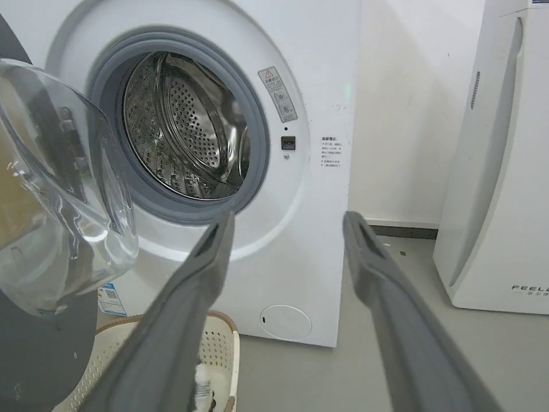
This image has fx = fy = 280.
point (172, 92) distance from viewpoint	83.8 centimetres
point (451, 66) distance from viewpoint	74.1 centimetres
point (383, 209) distance from viewpoint	97.7 centimetres
point (442, 226) distance from viewpoint	79.0 centimetres
point (447, 205) distance from viewpoint	74.9 centimetres
point (171, 252) distance from viewpoint	59.7 centimetres
